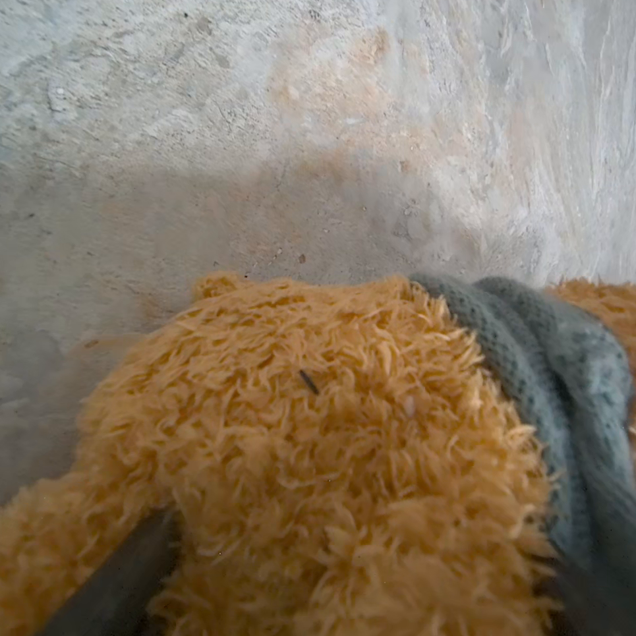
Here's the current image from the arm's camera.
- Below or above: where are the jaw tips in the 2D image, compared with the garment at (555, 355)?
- Below.
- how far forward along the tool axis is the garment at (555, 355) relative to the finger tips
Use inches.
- 0.4 in.
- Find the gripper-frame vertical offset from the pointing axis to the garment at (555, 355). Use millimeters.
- Up by 33 mm.
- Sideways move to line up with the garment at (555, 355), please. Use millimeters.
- Right by 46 mm.
